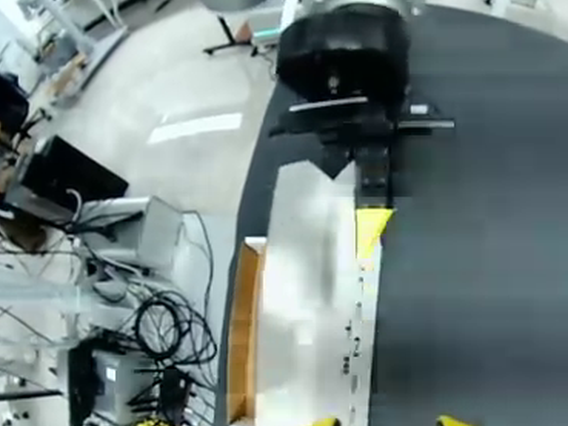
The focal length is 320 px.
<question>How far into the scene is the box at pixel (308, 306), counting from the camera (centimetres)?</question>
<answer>15 cm.</answer>
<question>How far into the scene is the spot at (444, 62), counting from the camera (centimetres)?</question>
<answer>42 cm.</answer>
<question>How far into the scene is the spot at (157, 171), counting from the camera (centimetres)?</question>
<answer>155 cm.</answer>
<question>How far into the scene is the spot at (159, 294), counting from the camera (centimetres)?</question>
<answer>114 cm.</answer>
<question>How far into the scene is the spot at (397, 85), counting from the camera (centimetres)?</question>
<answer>19 cm.</answer>
